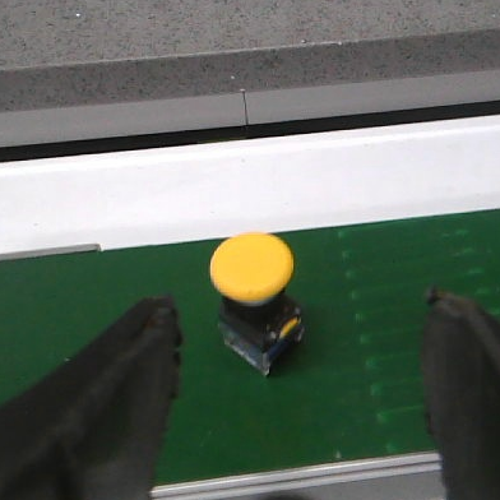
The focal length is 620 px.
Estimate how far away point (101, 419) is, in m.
0.08
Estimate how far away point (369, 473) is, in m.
0.30
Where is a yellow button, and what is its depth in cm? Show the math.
Position in the image: (251, 265)
Opposite edges: (211, 267), (292, 267)
Span in pixels = 292 - 211 = 81 px
Real span ≈ 3.9 cm
Distance from the camera = focal length × real span / span in pixels = 620 × 3.9 / 81 = 29.9 cm
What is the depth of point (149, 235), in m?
0.48
